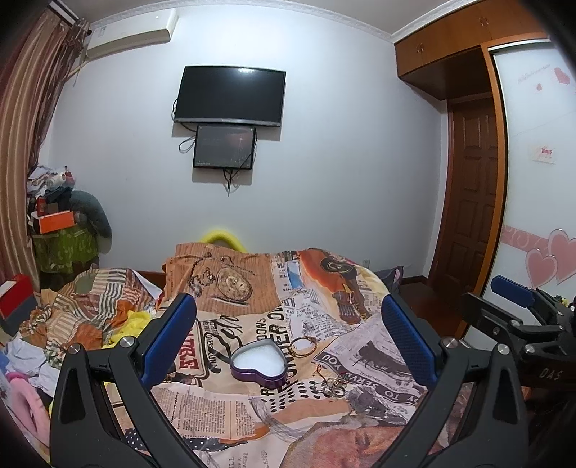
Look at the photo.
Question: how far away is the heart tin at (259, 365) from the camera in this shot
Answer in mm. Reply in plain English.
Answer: The z-distance from the camera to the heart tin at (259, 365) is 338 millimeters.

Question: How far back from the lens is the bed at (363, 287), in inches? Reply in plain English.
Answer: In this image, the depth of the bed at (363, 287) is roughly 30.6 inches.

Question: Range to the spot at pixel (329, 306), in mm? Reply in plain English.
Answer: From the viewpoint of this photo, the spot at pixel (329, 306) is 604 millimeters away.

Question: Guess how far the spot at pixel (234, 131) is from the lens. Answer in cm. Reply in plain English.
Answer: Measured from the camera, the spot at pixel (234, 131) is 131.0 centimeters away.

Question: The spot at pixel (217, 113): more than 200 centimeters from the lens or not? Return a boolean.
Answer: False

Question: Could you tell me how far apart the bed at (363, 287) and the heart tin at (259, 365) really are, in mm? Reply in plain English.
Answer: The estimated distance from the heart tin at (259, 365) to the bed at (363, 287) is 551 millimeters.

